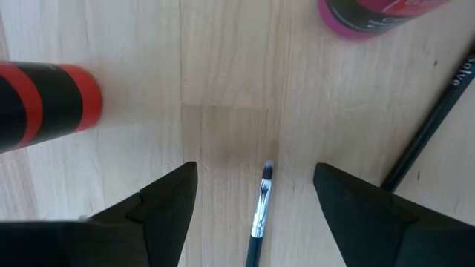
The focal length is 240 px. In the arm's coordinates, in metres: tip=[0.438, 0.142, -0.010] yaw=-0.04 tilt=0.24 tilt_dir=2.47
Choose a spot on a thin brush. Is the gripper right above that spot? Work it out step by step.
Thin brush: at (259, 215)
Going straight down, the gripper lands at: (260, 171)
Offset right in the image ≈ 0.000 m
Offset up in the image ≈ -0.022 m
Image right, in the arm's axes = (cos(yaw), sin(yaw)) = (cos(-0.04), sin(-0.04)) = (0.999, -0.040)
Image up, in the arm's axes = (-sin(yaw), cos(yaw)) = (0.040, 0.999)
Move = offset right × image right + offset up × image up = 0.000 × (0.999, -0.040) + (-0.022) × (0.040, 0.999) = (-0.001, -0.022) m
Target = tip + move = (0.438, 0.142) + (-0.001, -0.022) = (0.437, 0.120) m
Distance to move = √((-0.001)² + (-0.022)²) = 0.022 m
Lined up (within 0.02 m)? 0.022 ≥ 0.02, so no
